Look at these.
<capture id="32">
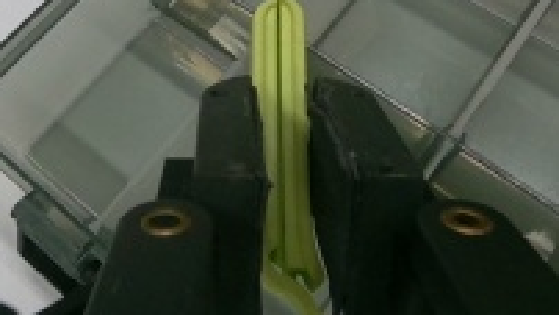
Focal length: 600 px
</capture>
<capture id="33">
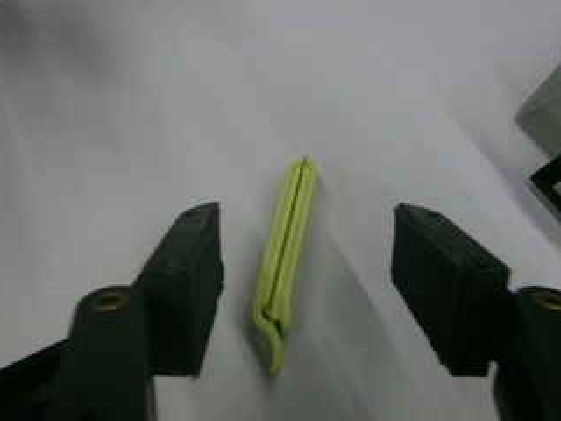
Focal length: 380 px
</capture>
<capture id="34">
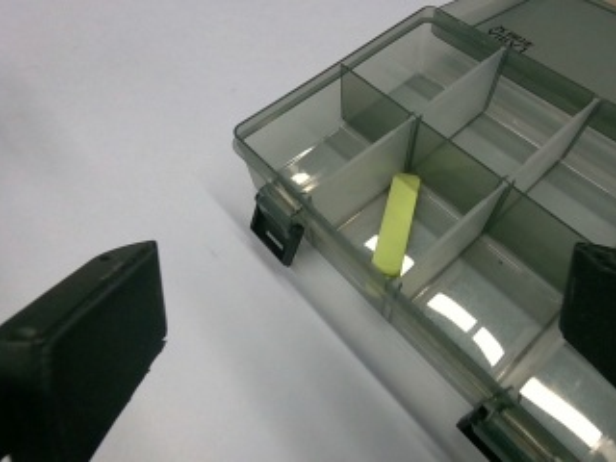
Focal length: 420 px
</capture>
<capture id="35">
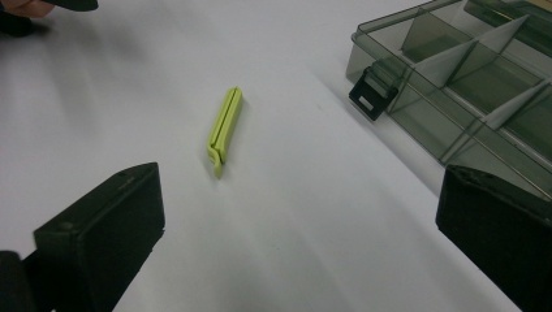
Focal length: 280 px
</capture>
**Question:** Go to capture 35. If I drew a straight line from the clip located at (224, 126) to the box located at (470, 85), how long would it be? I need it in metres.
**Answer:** 0.176 m

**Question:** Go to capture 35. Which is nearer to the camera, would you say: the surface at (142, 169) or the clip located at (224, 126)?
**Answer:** the surface at (142, 169)

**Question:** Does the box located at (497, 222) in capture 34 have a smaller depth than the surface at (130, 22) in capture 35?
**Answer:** yes

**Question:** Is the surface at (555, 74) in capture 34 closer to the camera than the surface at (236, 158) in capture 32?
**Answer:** no

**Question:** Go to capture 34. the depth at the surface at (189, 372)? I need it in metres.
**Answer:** 0.175 m

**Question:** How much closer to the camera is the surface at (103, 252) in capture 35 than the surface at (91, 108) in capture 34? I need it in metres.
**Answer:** 0.200 m

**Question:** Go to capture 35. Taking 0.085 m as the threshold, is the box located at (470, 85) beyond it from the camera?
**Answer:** yes

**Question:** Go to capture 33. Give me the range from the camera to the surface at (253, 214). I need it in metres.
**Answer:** 0.132 m

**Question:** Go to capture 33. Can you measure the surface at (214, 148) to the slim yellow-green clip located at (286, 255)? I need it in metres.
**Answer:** 0.054 m

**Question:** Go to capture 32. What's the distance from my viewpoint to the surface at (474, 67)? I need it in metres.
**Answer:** 0.181 m

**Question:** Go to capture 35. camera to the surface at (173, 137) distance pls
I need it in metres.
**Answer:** 0.181 m

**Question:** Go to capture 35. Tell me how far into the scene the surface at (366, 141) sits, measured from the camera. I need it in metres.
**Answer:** 0.187 m

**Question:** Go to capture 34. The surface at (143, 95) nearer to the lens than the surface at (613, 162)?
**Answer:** no

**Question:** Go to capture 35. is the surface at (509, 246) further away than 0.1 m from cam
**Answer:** no

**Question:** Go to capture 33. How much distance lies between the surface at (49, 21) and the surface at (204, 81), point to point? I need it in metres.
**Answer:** 0.080 m

